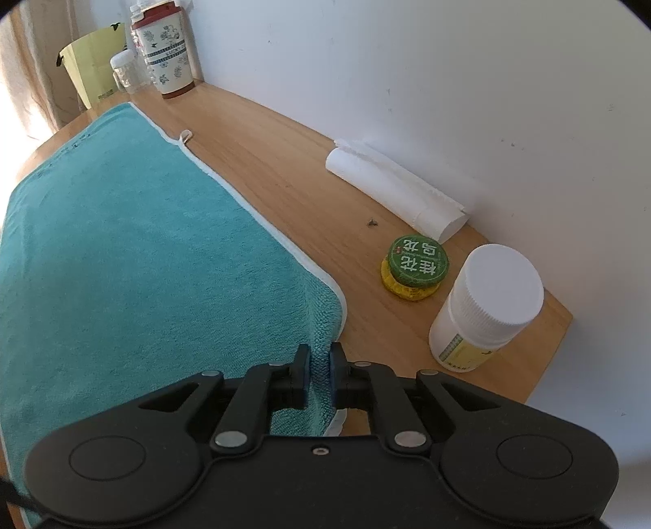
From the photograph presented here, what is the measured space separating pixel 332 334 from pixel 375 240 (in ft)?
0.258

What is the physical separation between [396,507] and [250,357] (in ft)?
0.448

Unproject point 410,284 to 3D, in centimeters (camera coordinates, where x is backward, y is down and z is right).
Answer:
(-17.2, 0.0, 5.0)

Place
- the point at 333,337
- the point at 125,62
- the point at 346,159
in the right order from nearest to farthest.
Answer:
the point at 333,337 → the point at 346,159 → the point at 125,62

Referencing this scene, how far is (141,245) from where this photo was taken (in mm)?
221

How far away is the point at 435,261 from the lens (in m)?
0.176

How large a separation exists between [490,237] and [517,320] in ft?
0.379

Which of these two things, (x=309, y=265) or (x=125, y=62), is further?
(x=125, y=62)

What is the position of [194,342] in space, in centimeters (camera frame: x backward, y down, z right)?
(-17.3, 3.5, -7.9)

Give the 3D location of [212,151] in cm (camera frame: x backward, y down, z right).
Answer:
(-28.4, -14.0, -11.7)

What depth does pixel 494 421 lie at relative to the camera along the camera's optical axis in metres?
0.059

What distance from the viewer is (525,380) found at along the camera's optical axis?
0.468 ft

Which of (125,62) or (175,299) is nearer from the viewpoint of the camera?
(175,299)

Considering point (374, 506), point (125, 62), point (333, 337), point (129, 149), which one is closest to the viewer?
point (374, 506)

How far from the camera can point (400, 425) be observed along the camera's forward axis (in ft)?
0.200

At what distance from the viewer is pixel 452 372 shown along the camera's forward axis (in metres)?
0.152

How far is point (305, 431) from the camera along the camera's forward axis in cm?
13.1

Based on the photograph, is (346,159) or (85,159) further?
(85,159)

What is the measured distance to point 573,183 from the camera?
117mm

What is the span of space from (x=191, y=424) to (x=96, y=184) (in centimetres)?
37.5

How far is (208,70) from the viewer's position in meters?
0.383

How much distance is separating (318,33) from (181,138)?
0.207m

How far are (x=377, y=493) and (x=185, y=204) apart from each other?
26.0cm
